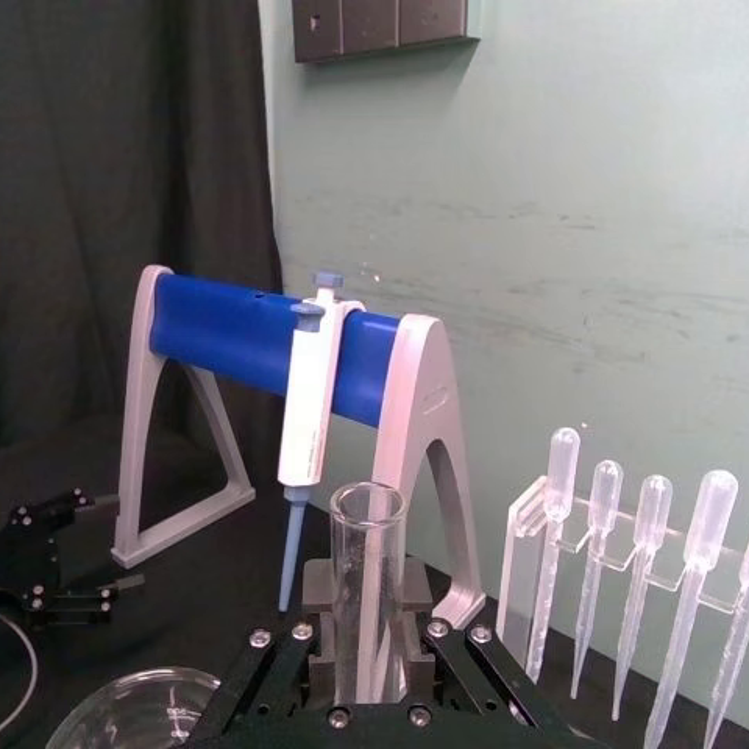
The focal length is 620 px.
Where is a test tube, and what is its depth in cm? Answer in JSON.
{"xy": [367, 511], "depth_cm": 14.4}
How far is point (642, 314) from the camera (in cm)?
65.1
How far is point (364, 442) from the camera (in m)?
1.018
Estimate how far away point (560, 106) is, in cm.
64.2
